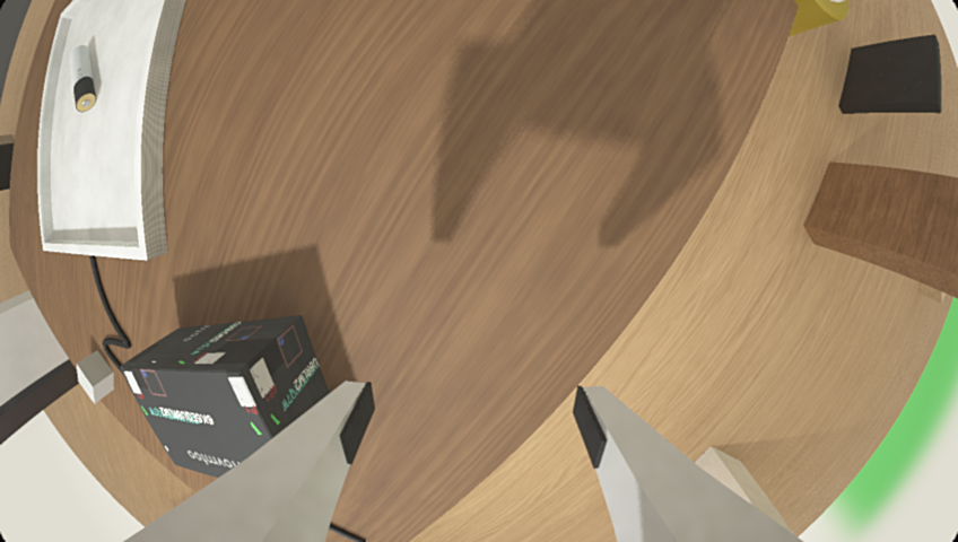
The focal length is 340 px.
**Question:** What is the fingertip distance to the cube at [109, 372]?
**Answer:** Around 0.389m

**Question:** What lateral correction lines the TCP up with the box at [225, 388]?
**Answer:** 0.107m left

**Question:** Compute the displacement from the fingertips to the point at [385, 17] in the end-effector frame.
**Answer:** 0.043m left / 0.151m up / 0.064m forward

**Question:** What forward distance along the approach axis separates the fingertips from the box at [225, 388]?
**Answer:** Around 0.006m

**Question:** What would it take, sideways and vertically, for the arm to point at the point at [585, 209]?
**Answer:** 0.052m right / 0.055m up

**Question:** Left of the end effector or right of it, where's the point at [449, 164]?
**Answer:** Left

